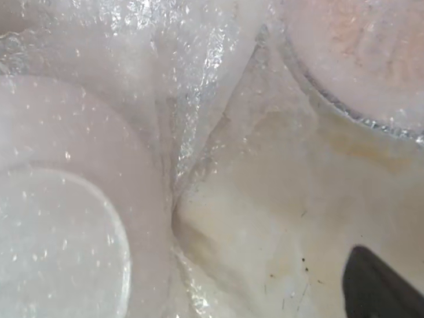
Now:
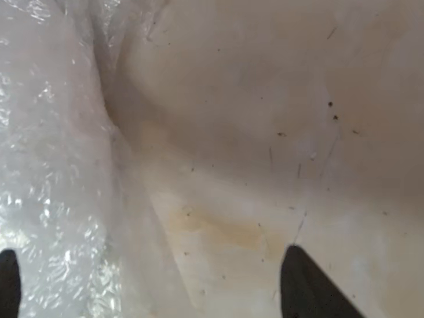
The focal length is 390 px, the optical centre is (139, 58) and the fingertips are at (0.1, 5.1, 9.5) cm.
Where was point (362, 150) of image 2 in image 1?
[324, 295]
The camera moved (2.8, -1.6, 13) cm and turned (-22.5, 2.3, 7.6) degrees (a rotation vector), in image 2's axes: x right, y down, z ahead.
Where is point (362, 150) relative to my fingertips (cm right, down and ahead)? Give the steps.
Match in image 1: (324, 295)
Lens distortion: small
Without the rotation = (324, 295) rotated by (22.5, -2.3, -7.6) degrees = (300, 96)
Disparity in x = 300 - 362 = -62 px
Pixels from centre = 300 - 139 = 161 px
Depth = (focal length · move right - pixels from centre · move ahead) / disparity = (390 · 2.8 - 161 · 13) / (-62) = (1092 - 2093) / (-62) = -1001 / (-62) = 16.1 cm
Right of the camera ≈ 9.2 cm
Down from the camera ≈ 3.5 cm
From the fingertips = (right, down, depth) - fingertips = (9.2, 3.5, 16.1) - (0.1, 5.1, 9.5) = (9.1, -1.6, 6.6) cm
Between the fingers? no
